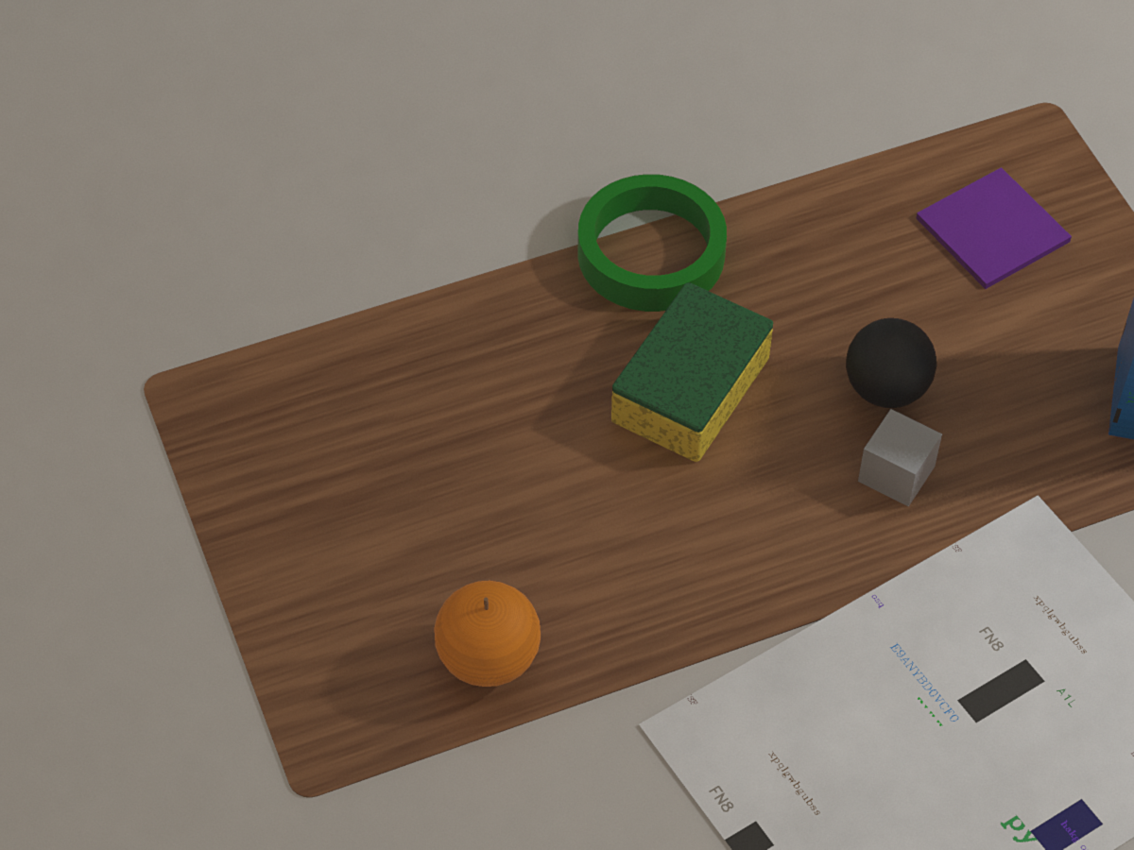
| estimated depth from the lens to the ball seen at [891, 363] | 4.9ft |
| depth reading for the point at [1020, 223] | 5.4ft |
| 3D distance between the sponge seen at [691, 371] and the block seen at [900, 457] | 0.5ft |
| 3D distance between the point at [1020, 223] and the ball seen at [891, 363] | 0.6ft |
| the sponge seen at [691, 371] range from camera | 5.0ft |
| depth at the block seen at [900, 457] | 4.9ft |
